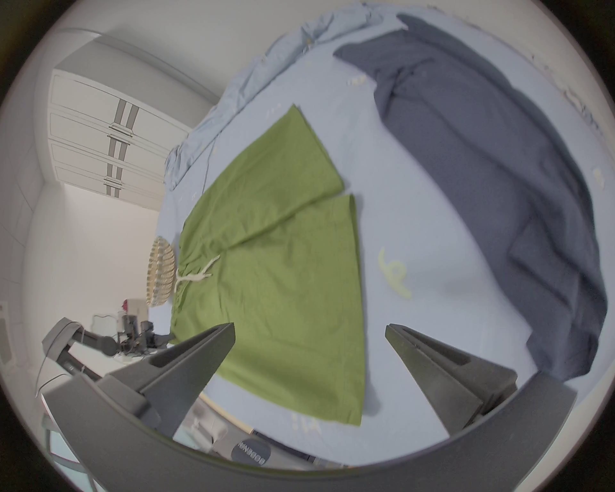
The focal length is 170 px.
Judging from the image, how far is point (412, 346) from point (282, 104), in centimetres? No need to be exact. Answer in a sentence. The straight-line distance between point (412, 346) and point (282, 104) is 50 centimetres.
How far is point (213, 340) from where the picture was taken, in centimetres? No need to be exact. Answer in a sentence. The estimated depth of point (213, 340) from the camera is 7 centimetres.
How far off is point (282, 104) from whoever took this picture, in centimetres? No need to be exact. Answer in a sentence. In this image, the depth of point (282, 104) is roughly 33 centimetres.
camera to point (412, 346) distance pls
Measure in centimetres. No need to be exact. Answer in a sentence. Point (412, 346) sits 6 centimetres from the camera.
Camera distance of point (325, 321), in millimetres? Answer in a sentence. From the viewpoint of this photo, point (325, 321) is 173 millimetres away.
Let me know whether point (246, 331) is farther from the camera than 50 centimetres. No.
